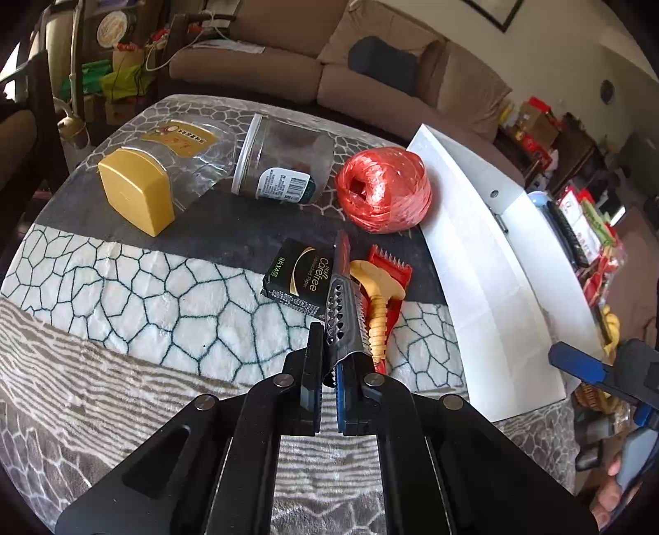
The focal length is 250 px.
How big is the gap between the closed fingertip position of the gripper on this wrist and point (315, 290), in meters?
0.061

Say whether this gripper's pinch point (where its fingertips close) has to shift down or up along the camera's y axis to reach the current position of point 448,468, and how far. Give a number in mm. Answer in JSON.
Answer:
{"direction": "down", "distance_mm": 18}

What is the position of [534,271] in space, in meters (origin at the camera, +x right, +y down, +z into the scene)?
(0.414, 0.011, 0.386)

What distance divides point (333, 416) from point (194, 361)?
106mm

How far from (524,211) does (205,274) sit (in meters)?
0.585

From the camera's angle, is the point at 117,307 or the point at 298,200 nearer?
the point at 117,307

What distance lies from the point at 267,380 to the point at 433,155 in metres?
0.333

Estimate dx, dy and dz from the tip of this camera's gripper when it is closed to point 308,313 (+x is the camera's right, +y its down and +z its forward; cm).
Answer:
(-1.5, 0.3, 6.8)

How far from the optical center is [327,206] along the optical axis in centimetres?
29.1

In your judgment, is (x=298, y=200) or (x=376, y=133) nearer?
(x=298, y=200)

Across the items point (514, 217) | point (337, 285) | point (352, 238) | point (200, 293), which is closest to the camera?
point (337, 285)

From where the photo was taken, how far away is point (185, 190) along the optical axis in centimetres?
19.3

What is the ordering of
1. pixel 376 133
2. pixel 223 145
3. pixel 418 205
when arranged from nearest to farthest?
pixel 223 145
pixel 418 205
pixel 376 133

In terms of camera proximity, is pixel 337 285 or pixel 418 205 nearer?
pixel 337 285

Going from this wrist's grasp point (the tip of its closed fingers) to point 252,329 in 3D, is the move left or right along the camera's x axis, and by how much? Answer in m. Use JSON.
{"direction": "left", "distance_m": 0.056}

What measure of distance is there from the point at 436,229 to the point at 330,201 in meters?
0.135

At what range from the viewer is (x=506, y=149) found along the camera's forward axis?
1.214 meters

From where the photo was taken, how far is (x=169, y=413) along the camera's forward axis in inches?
4.82

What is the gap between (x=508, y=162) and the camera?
3.571 feet

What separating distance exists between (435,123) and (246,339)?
3.789 feet

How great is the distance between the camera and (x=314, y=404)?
0.073 meters

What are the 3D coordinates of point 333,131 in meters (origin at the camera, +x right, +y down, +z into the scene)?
(0.010, -0.247, 0.424)

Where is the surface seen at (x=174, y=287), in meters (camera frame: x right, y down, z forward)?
(-0.121, 0.017, 0.174)

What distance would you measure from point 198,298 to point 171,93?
1015 mm

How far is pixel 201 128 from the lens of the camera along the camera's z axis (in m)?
0.205

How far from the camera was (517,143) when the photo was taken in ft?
3.704

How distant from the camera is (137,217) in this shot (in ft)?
0.568
